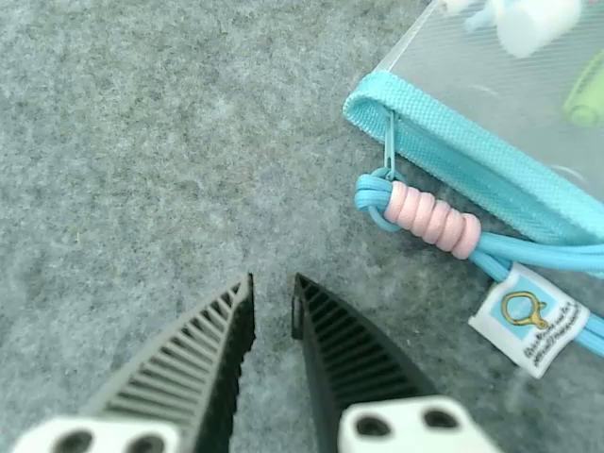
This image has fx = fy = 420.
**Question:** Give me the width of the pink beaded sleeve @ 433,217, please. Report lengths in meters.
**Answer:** 0.014 meters.

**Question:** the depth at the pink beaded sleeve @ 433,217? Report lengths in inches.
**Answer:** 5.5 inches.

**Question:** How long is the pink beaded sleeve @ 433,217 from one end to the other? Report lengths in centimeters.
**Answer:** 3.2 centimeters.

